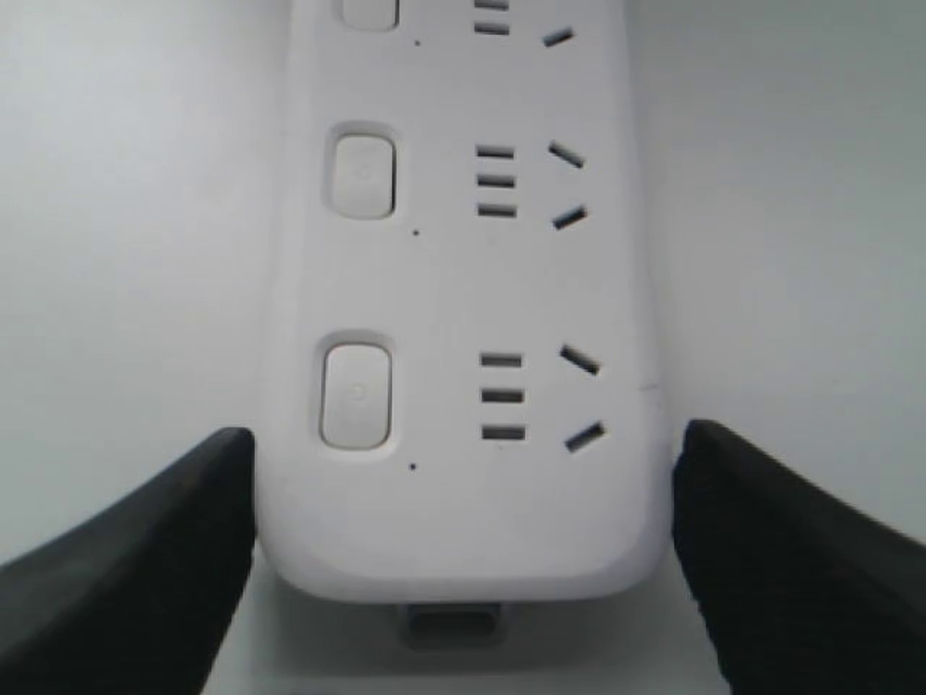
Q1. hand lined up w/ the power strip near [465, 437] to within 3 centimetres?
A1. Yes

